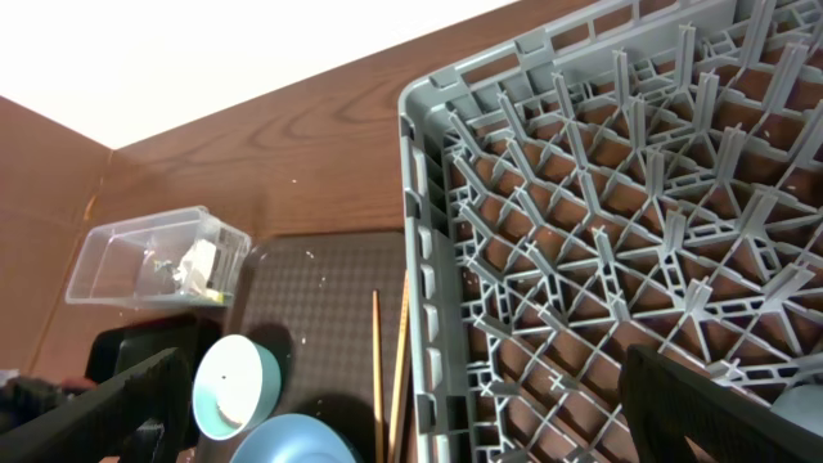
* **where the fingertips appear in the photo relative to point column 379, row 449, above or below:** above
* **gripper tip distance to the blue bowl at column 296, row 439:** 45 cm
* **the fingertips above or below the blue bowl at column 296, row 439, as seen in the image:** above
